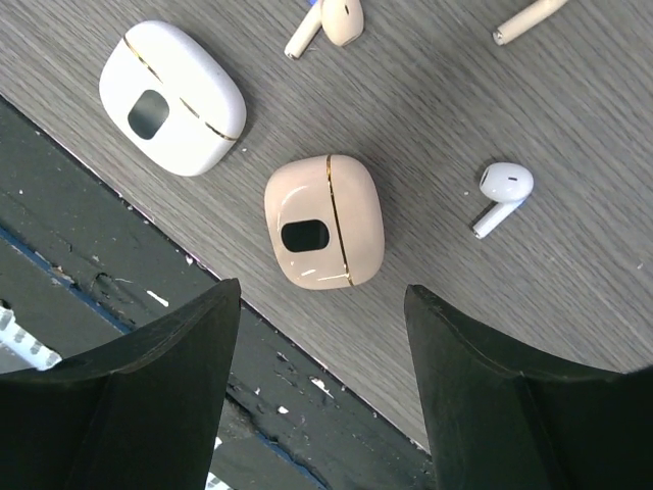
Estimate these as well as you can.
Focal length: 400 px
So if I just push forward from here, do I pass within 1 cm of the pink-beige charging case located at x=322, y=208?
no
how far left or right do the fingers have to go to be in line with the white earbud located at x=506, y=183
right 6.7 cm
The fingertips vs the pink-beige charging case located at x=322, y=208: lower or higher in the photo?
lower
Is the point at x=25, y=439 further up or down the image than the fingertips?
down
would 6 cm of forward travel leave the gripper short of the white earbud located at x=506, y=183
no
